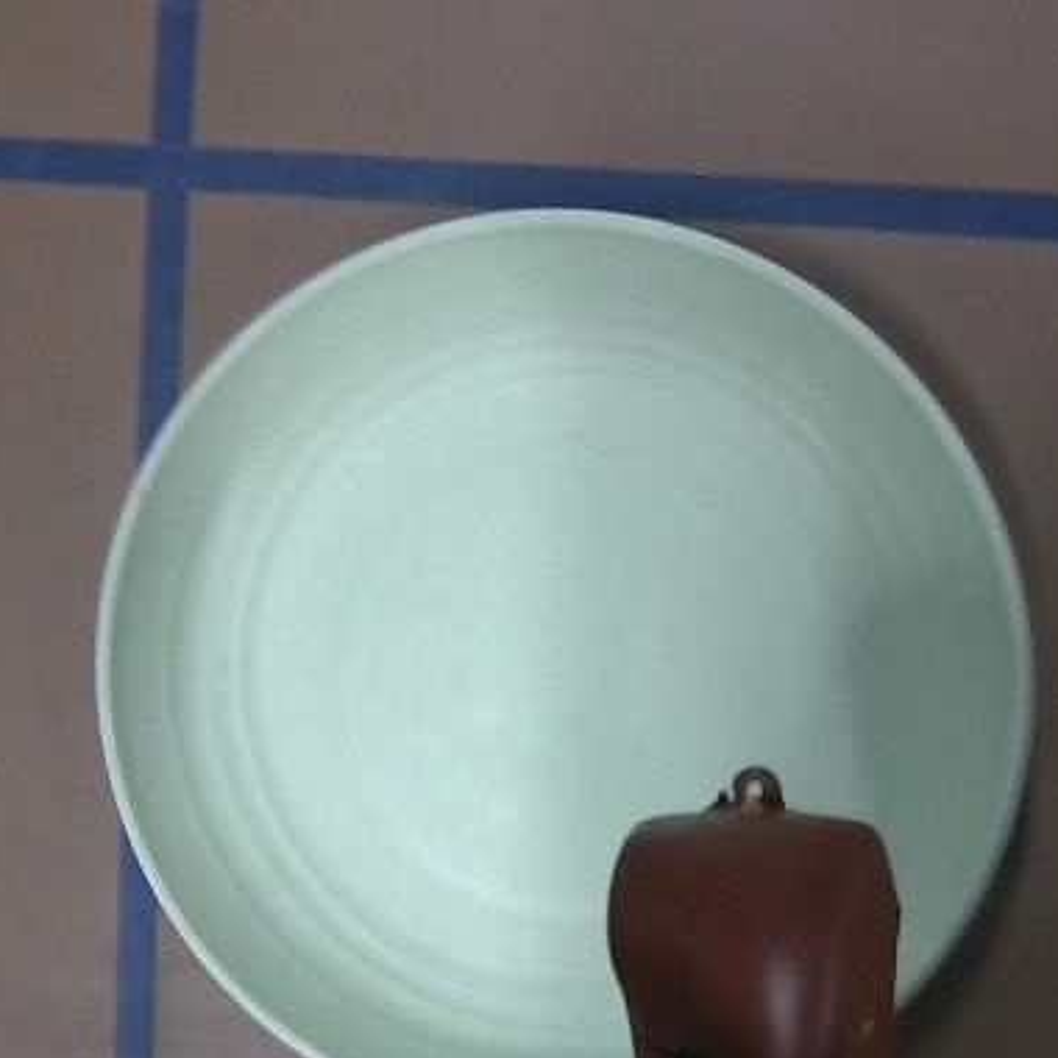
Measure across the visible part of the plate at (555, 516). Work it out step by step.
True span ≈ 19.4 cm
Edge pixels: (143, 862), (973, 460)
Apparent span = √((973 - 143)² + (862 - 460)²) = 922 px
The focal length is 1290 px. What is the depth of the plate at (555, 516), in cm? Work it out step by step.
Depth = focal length × true span / apparent span = 1290 × 19.4 / 922 = 27.1 cm
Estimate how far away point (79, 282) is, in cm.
29.1
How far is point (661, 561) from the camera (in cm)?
28.0
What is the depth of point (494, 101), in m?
0.276
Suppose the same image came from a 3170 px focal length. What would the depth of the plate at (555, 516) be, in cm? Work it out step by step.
Depth = focal length × true span / apparent span = 3170 × 19.4 / 922 = 66.7 cm
